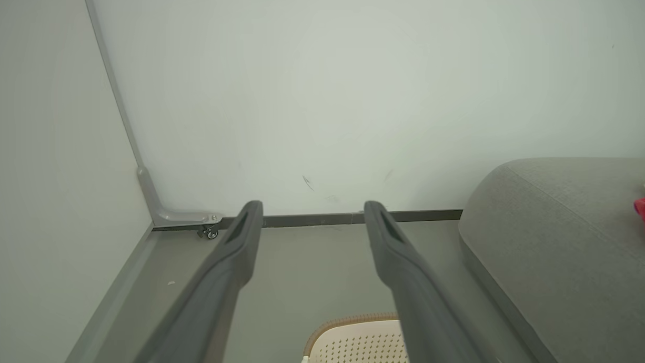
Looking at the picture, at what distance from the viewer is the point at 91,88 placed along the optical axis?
1.805 feet

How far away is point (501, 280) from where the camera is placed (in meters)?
0.590

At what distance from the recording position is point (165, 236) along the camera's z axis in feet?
2.767

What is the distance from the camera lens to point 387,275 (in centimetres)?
8.0

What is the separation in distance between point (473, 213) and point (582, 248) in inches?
10.80

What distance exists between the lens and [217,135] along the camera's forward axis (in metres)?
0.737

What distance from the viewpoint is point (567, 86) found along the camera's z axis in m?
0.756

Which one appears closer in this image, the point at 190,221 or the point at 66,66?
the point at 66,66

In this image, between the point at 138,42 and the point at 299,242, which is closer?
the point at 138,42

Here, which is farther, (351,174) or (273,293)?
(351,174)

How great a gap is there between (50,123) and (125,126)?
0.230m

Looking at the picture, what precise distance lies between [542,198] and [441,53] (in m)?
0.430

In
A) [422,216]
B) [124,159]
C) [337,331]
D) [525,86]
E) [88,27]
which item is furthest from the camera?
[422,216]

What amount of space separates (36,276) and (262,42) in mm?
651

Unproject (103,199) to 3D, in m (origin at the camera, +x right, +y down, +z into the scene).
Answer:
(-0.513, 0.044, 0.584)

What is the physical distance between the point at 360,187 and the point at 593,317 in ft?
1.986

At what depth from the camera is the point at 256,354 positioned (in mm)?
564

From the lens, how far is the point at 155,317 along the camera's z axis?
606 mm

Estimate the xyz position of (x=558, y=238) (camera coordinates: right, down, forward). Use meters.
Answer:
(0.427, 0.103, 0.461)

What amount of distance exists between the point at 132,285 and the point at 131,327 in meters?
0.126

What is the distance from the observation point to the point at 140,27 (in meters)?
0.581

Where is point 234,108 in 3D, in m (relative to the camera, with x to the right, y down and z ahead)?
(-0.243, -0.202, 0.704)

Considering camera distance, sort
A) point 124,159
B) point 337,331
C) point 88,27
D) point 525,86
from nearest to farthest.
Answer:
point 337,331 < point 88,27 < point 124,159 < point 525,86
